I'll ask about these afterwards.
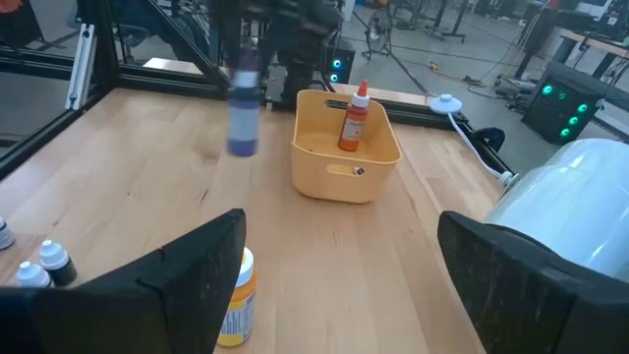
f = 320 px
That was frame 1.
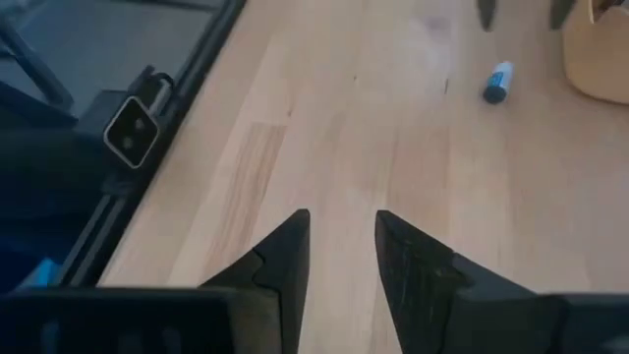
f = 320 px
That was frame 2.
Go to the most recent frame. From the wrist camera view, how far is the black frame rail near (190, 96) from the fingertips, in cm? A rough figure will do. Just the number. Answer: 25
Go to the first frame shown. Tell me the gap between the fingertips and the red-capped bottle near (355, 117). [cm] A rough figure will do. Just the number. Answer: 40
